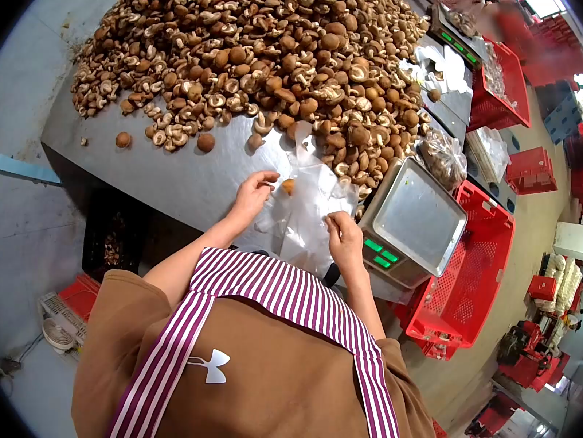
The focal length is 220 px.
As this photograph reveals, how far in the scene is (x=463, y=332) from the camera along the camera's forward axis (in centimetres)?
73.4

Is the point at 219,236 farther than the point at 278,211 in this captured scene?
No

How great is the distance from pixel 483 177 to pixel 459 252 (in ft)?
3.802

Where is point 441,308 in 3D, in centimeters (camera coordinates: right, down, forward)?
(81.0, 49.1, 94.6)

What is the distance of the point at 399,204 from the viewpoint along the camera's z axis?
0.554 metres

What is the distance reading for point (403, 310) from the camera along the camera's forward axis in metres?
0.731

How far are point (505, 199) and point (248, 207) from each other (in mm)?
2660

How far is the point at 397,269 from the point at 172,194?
725 millimetres

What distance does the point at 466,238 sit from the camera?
967 mm

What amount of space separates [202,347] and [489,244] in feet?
3.997

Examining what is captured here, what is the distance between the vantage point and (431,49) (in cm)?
57.1

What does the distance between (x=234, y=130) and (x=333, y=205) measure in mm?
355

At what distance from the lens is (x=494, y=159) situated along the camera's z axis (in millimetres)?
1368

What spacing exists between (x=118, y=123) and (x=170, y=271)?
0.602 metres

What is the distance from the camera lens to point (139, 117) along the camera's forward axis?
551 millimetres

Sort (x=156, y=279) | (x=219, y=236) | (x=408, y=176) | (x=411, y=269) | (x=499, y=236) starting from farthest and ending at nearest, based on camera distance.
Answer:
1. (x=499, y=236)
2. (x=411, y=269)
3. (x=408, y=176)
4. (x=219, y=236)
5. (x=156, y=279)

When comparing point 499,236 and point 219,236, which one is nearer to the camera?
point 219,236

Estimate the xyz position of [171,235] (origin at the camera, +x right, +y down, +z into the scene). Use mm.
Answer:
(-805, 108, 1351)

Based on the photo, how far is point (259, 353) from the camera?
196 millimetres

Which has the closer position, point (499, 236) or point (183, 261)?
point (183, 261)

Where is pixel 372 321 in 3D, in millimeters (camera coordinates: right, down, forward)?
(164, 210, 403)

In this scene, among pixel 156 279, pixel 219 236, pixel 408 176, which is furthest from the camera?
pixel 408 176

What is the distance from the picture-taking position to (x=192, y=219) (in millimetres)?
602
